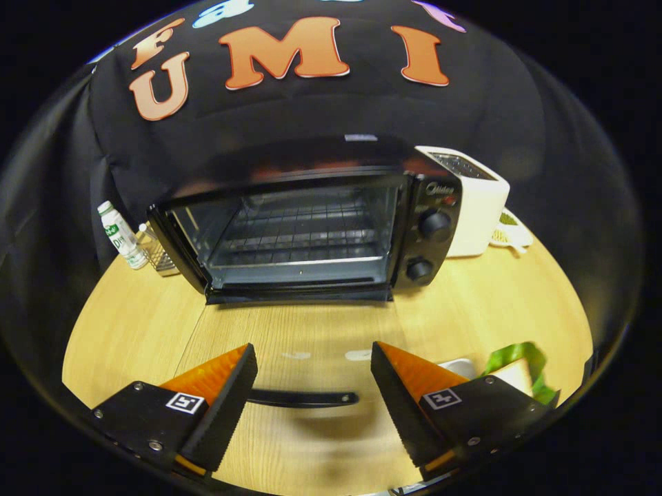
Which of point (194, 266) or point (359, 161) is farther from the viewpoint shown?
point (194, 266)

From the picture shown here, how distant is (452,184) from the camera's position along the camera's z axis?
0.601 ft

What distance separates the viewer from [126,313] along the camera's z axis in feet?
0.89

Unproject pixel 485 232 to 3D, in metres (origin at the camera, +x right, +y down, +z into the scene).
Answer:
(0.264, -0.033, 0.318)

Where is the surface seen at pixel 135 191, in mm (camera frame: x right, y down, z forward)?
(-800, -289, 647)

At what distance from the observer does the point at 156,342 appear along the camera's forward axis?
0.24 meters

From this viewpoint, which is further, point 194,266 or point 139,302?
point 139,302

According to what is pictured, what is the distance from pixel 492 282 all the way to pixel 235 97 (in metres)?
0.80

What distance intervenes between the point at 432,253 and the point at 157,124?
35.07 inches

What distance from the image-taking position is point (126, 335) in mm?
235

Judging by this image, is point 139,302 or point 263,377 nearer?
point 263,377

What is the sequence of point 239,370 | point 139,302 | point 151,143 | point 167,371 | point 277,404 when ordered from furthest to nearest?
1. point 151,143
2. point 139,302
3. point 167,371
4. point 277,404
5. point 239,370

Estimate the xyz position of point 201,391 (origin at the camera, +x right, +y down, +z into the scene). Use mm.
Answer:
(-59, 77, 71)

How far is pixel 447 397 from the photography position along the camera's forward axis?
0.06 metres

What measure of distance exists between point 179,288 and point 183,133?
0.59 metres

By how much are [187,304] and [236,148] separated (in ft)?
1.79

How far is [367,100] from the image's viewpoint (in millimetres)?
496

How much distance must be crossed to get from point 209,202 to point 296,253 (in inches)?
5.80

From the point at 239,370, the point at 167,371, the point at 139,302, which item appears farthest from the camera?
the point at 139,302

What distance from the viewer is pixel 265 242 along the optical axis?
0.33 meters

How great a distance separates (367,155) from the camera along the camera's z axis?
0.23 meters

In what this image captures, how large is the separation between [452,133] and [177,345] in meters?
0.89

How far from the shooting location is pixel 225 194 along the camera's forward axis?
0.621 ft
